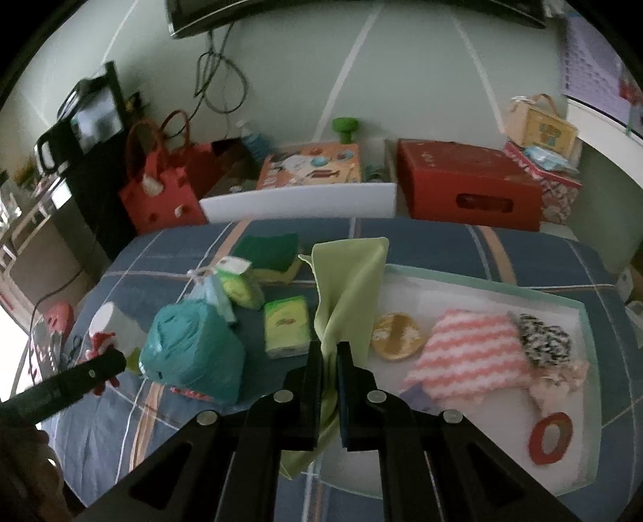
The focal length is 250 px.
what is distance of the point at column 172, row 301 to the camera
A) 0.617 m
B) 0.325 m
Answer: B)
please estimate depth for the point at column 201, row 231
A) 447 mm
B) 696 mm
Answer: A)
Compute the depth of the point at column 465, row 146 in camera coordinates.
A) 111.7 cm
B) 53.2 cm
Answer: B)
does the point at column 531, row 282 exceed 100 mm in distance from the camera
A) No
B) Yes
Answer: B)
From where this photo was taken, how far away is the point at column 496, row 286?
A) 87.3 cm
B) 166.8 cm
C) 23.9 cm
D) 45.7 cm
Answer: C)
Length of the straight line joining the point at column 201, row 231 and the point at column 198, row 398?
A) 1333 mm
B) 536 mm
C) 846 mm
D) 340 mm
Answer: D)
